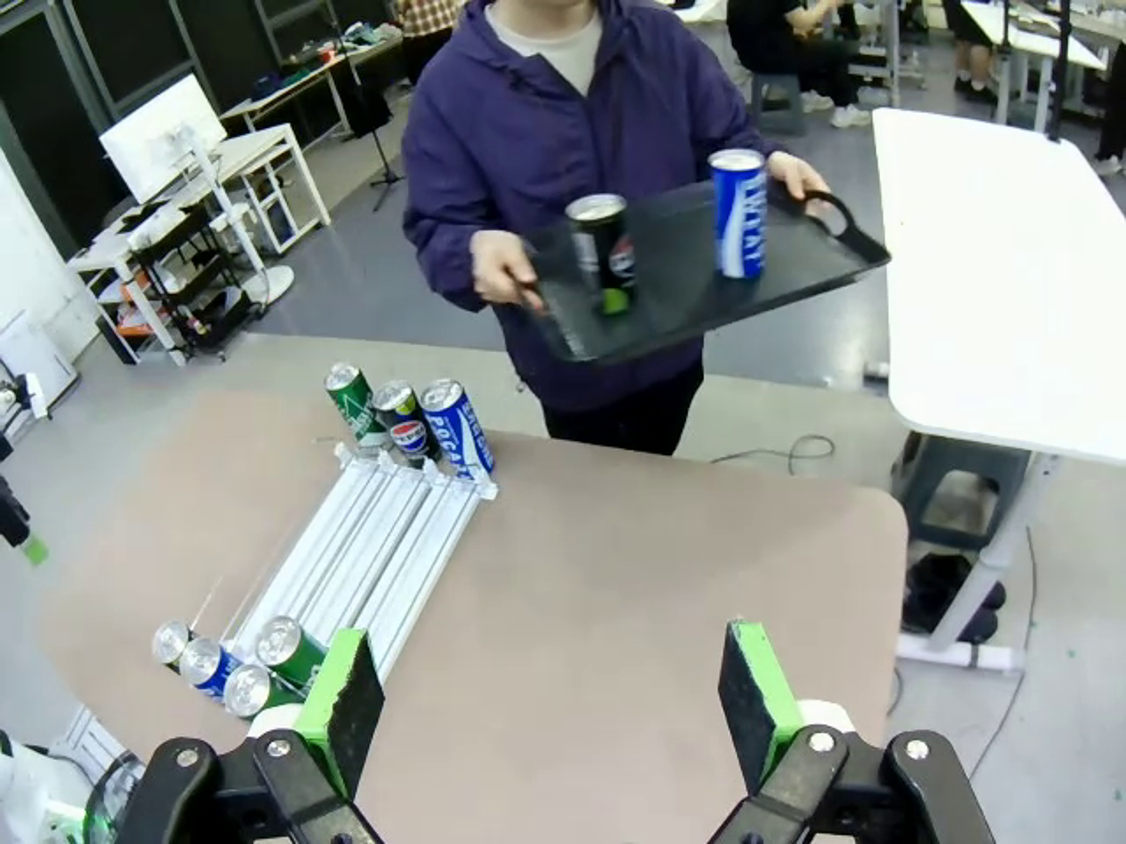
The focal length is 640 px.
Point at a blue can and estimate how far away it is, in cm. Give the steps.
Pixel: (447, 408)
Endpoints: (438, 439), (477, 419)
Apparent span = √((477 − 438)² + (439 − 419)²) = 44 px
Physical span ≈ 5.1 cm
Depth = focal length × physical span / apparent span = 640 × 5.1 / 44 = 74.2 cm
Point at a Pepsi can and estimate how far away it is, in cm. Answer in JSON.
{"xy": [604, 247], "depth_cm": 58.7}
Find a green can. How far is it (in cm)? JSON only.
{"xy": [345, 382], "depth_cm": 76.1}
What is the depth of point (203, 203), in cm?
270.2
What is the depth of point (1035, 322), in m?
0.782
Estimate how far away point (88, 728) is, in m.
0.782
